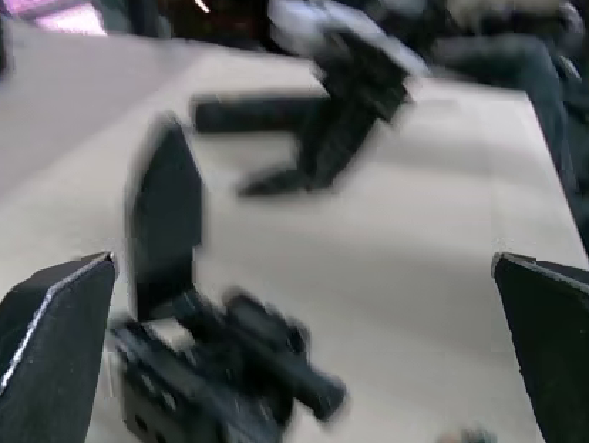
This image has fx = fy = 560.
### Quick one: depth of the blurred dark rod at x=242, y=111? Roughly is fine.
about 0.48m

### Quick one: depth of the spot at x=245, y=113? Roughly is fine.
about 0.49m

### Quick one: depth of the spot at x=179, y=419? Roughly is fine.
about 0.16m

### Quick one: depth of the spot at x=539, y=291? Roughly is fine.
about 0.09m

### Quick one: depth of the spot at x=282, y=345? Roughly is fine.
about 0.19m

